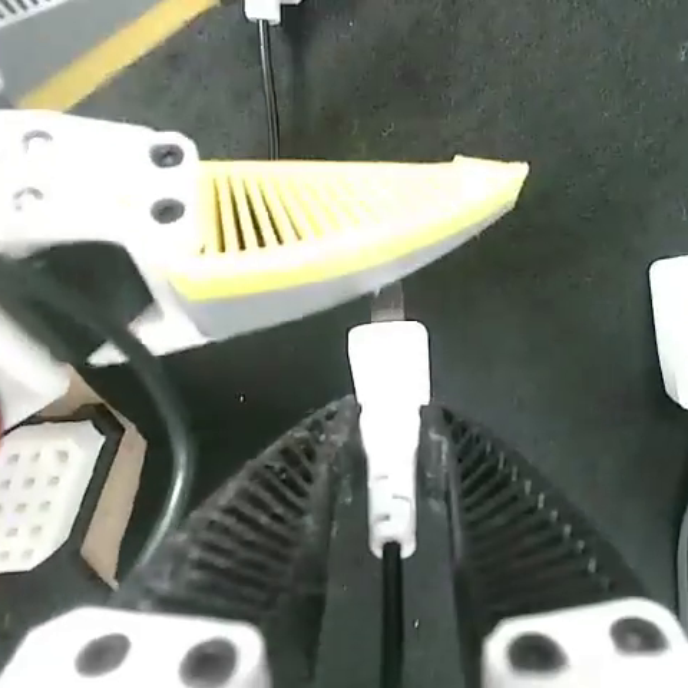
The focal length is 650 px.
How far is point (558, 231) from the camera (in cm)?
22.7
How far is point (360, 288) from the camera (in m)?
0.12
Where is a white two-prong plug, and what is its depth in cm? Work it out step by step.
Pixel: (389, 377)
Endpoints: (387, 321), (399, 542)
Apparent size = sqrt((399 - 387)^2 + (542 - 321)^2) = 221 px
Real size ≈ 4.3 cm
Depth = focal length * real size / apparent size = 650 * 4.3 / 221 = 12.6 cm
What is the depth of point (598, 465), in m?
0.25
